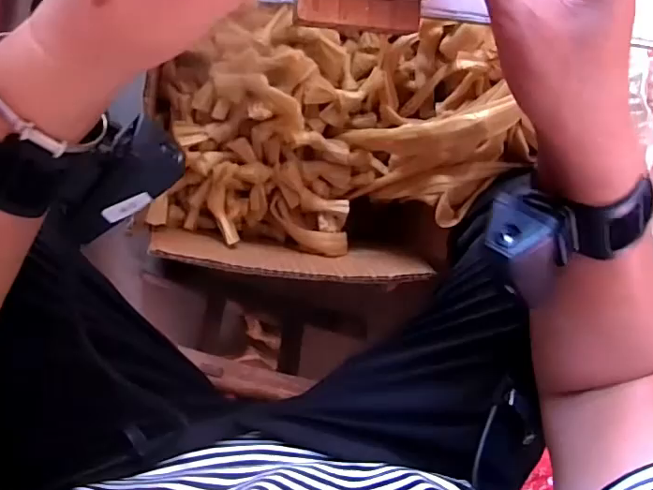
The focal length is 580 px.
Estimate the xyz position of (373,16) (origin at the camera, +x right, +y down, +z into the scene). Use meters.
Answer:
(0.023, -0.103, 0.249)

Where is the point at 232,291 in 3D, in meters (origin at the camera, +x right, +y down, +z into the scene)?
(-0.125, 0.064, 0.780)

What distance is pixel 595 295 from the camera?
0.29 meters

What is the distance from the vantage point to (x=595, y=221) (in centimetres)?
25.5

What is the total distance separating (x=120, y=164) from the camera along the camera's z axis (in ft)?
0.78

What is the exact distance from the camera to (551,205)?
271mm

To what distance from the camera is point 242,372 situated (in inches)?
20.28

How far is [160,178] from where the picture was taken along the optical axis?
25.6cm

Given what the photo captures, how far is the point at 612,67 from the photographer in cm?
20.5

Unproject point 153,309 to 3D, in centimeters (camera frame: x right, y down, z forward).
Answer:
(-23.2, 9.5, 76.9)

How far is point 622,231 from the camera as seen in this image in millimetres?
255

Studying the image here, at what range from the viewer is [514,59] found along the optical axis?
0.21 metres
